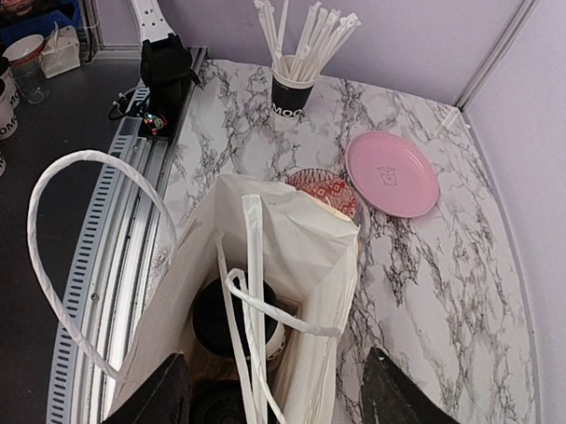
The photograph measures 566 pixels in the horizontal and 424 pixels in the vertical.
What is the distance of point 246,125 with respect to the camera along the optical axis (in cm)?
60.3

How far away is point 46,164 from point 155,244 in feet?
0.939

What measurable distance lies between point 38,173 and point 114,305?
0.301m

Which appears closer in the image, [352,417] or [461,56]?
[352,417]

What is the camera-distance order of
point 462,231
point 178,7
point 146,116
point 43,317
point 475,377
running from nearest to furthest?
point 43,317 < point 475,377 < point 146,116 < point 462,231 < point 178,7

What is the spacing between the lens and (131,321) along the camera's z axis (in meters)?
0.392

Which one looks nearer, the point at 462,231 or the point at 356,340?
the point at 356,340

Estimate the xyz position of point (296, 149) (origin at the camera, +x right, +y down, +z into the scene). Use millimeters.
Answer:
(25, -116, 593)

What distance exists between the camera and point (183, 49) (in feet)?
1.594

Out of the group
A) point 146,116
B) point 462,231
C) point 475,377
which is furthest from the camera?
point 462,231

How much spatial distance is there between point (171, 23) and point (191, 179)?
0.437 metres

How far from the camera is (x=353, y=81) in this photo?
800 millimetres

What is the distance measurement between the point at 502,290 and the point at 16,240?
891 mm

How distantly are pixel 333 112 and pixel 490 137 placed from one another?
1.443ft

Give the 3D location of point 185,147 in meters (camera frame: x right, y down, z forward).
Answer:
(-0.175, -0.115, 0.551)

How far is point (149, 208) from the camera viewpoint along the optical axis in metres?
0.482

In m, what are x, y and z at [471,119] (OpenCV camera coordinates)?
(0.540, -0.260, 0.787)

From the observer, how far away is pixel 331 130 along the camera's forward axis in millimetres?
636

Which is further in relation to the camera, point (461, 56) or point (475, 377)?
point (461, 56)

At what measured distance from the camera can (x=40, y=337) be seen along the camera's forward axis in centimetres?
34.7

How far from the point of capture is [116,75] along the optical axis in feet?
2.047

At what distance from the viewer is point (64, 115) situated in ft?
1.784

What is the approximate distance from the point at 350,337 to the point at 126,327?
0.317m
